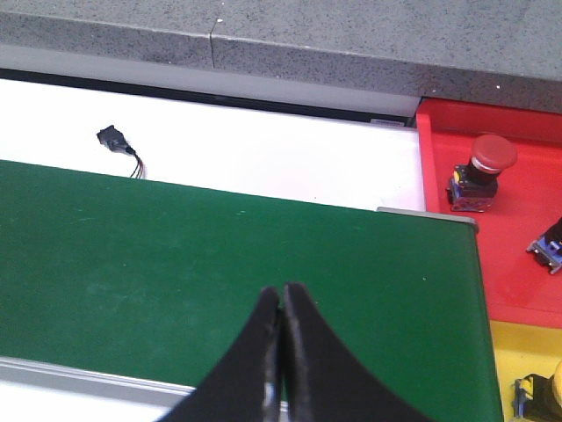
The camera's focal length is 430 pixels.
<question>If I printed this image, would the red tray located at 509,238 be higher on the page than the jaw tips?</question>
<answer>yes</answer>
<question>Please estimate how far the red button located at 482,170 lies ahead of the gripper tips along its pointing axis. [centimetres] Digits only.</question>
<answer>25</answer>
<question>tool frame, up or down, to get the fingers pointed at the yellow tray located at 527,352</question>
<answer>down</answer>
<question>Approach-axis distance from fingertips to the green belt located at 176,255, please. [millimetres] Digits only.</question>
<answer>175</answer>
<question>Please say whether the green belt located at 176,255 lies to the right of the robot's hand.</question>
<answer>no</answer>
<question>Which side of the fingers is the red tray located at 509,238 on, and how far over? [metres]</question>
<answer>0.21 to the right</answer>
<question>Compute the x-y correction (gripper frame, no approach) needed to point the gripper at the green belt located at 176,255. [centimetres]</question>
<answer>7 to the left / 7 down</answer>
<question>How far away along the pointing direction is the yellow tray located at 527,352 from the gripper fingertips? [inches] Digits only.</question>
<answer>7</answer>
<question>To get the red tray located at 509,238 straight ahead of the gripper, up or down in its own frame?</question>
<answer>down</answer>
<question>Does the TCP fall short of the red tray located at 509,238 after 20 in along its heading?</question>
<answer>no</answer>
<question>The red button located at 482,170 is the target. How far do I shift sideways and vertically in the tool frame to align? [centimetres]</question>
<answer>17 to the right / 3 down</answer>
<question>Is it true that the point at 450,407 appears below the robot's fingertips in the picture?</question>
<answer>yes</answer>
